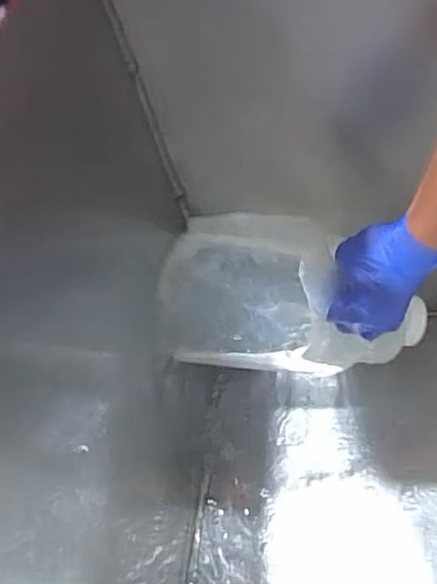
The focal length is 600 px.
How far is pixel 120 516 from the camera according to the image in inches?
34.68

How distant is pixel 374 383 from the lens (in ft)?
2.41

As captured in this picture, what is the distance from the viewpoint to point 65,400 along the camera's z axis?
41.64 inches

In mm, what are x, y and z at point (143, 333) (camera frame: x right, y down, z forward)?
(-74, 42, 620)

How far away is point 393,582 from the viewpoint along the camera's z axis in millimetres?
621

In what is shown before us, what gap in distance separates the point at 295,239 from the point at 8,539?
0.69 meters

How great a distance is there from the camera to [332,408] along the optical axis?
73.1cm

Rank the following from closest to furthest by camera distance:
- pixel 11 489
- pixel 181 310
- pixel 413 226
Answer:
pixel 413 226 → pixel 181 310 → pixel 11 489

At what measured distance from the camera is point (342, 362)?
2.040ft

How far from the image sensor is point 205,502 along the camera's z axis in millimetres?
696

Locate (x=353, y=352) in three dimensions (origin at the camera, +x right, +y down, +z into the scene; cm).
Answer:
(14.3, 6.4, 62.4)

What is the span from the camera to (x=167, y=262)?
62.2 centimetres

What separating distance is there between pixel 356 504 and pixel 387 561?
6.7 centimetres

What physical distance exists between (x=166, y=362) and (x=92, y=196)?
0.591 ft

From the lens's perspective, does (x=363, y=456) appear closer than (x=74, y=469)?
Yes

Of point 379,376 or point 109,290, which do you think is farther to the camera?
point 379,376

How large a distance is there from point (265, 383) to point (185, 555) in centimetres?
21.9

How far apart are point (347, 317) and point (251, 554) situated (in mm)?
300

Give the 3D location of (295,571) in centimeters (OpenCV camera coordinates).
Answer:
(8.5, 30.7, 65.2)

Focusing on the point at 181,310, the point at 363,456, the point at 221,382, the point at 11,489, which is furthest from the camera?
the point at 11,489

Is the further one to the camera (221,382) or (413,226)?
(221,382)

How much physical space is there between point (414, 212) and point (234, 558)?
0.43 metres

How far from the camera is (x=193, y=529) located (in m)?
0.69
